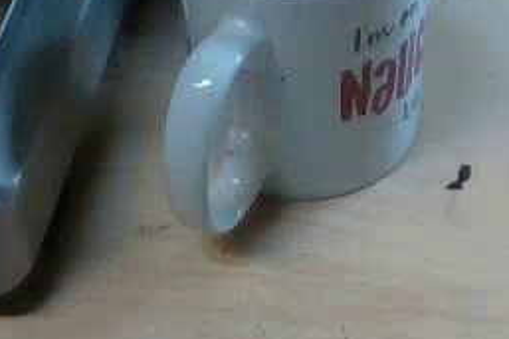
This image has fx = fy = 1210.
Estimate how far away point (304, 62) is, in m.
0.37
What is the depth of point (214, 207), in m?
0.39
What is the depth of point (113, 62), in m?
0.48
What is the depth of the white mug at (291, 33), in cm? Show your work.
Actual size ≈ 7.6 cm
Edge pixels: (189, 30), (422, 38)
Size in pixels = sqrt((422 - 189)^2 + (38 - 30)^2) = 233 px
Distance = focal length * actual size / size in pixels = 1210 * 7.6 / 233 = 39.5 cm
